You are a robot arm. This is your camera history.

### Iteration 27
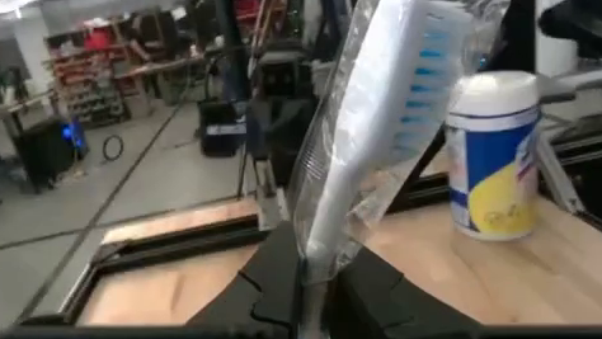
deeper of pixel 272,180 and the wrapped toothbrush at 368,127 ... Pixel 272,180.
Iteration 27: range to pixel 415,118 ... 0.075m.

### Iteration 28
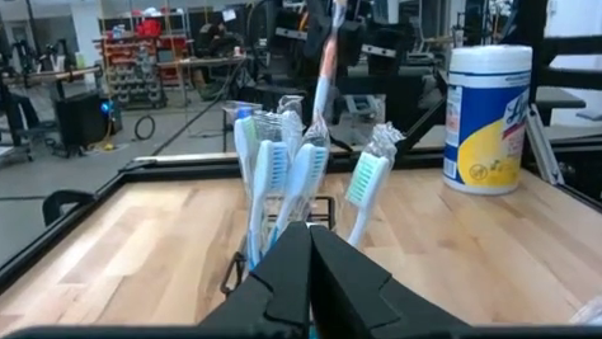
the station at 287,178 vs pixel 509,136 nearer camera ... The station at 287,178.
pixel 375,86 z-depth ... 1.168m.
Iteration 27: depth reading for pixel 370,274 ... 0.076m.
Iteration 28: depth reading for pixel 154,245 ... 0.559m.
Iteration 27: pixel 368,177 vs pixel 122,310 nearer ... Pixel 368,177.
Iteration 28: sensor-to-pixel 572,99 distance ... 1.046m.
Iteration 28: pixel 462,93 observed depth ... 0.658m.
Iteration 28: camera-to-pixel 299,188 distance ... 0.235m.
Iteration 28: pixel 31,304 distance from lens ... 0.440m.
